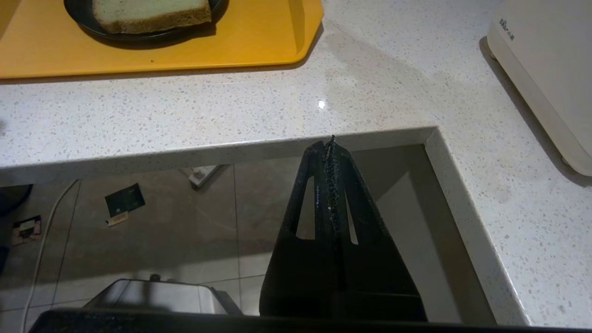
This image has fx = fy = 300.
Estimate the extra distance from the camera to pixel (431, 246) compared with pixel (516, 67). Answer in a sentence.
Compared with pixel (516, 67), pixel (431, 246) is farther from the lens by 73 mm.
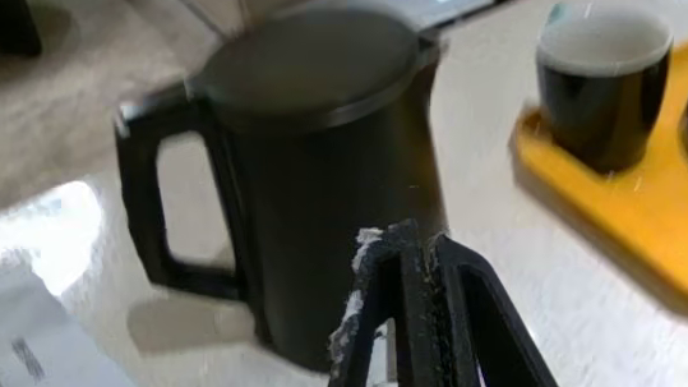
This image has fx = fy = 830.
Estimate the extra distance from the camera to pixel (629, 156) compared with pixel (405, 206). Answer in a sentence.
Compared with pixel (405, 206), pixel (629, 156) is farther from the lens by 152 mm.
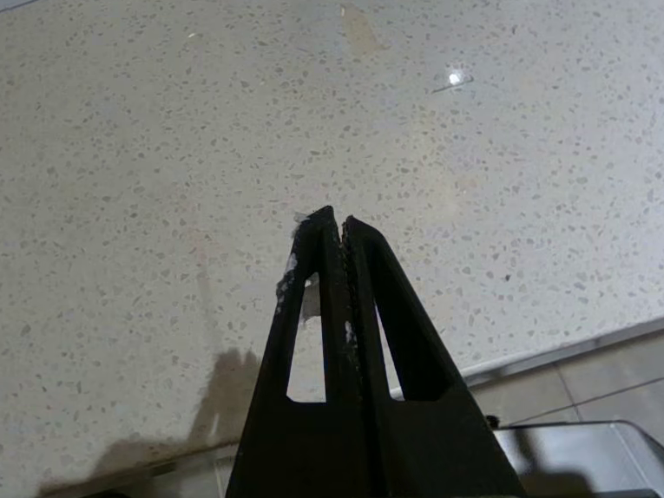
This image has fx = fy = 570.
Estimate the extra distance from the camera to pixel (489, 36) compared with pixel (565, 236). Answer in a sentence.
Compared with pixel (565, 236), pixel (489, 36) is farther from the lens by 50 mm.
